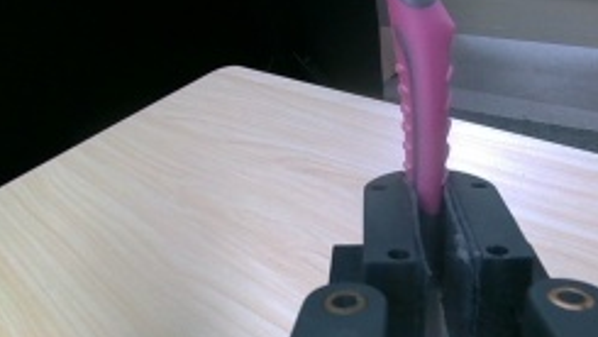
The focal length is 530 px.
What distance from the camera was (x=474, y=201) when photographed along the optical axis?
0.296 ft

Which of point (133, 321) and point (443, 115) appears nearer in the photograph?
point (443, 115)

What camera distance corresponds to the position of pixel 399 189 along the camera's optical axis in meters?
0.10

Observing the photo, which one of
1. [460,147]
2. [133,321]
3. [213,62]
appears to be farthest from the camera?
[213,62]

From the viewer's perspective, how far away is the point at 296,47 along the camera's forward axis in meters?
1.21

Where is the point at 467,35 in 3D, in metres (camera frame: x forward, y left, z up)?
(1.682, -0.551, 0.435)

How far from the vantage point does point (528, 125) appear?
5.375ft

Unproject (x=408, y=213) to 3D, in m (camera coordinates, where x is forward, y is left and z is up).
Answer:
(0.089, -0.019, -0.008)

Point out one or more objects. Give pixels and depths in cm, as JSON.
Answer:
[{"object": "pink toothbrush", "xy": [418, 76], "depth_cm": 9.2}]

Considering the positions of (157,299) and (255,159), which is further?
(255,159)

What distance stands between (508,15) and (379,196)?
5.335 ft

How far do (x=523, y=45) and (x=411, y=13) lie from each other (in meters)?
1.65

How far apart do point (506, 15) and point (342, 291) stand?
1657 mm

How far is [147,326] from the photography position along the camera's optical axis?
0.34m

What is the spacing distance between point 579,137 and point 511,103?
28.3cm

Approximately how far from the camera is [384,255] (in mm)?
77

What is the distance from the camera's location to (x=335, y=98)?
524 millimetres

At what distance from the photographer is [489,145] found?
1.289ft
